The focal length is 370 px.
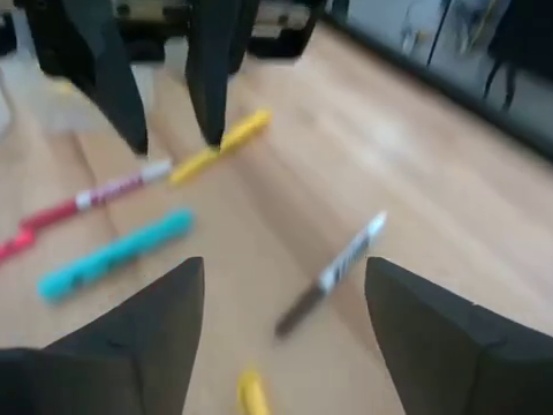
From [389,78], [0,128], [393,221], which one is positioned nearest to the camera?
[393,221]

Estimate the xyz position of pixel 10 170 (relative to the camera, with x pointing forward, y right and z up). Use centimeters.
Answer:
(34.2, -25.5, 3.6)

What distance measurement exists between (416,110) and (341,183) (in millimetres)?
156

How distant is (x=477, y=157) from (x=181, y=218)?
0.966ft

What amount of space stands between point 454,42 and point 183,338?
9.045 feet

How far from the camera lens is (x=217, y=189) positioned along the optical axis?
1.108 feet

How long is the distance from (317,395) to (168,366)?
0.184 meters

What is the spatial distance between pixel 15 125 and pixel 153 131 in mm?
154

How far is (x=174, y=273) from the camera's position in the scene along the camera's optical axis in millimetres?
90

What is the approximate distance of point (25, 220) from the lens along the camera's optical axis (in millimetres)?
295

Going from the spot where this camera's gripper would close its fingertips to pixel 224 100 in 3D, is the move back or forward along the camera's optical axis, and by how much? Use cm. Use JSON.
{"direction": "forward", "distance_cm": 3.5}

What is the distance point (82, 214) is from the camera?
0.310 m

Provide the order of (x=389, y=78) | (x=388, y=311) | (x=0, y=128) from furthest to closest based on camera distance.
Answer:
(x=389, y=78) > (x=0, y=128) > (x=388, y=311)

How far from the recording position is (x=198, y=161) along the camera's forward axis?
0.352m

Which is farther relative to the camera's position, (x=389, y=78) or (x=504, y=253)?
(x=389, y=78)

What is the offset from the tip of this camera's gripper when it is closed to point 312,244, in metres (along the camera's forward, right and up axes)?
(0.193, 0.025, -0.011)

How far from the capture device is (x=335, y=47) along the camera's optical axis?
20.69 inches

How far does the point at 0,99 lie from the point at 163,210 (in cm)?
21.9

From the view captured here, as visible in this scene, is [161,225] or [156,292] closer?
[156,292]

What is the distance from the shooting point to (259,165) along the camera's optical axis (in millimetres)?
361

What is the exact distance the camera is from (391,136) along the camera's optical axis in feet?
1.311

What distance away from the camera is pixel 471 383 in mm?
65

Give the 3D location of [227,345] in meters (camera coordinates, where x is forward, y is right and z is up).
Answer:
(0.246, -0.033, -0.091)

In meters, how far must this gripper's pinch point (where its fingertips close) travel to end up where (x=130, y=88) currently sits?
0.087

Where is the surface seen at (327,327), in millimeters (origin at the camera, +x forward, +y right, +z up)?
(258, 35, -82)

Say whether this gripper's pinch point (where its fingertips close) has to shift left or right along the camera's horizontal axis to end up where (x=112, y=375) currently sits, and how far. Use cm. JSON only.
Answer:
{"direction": "left", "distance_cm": 2.5}

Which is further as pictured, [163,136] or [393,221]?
[163,136]
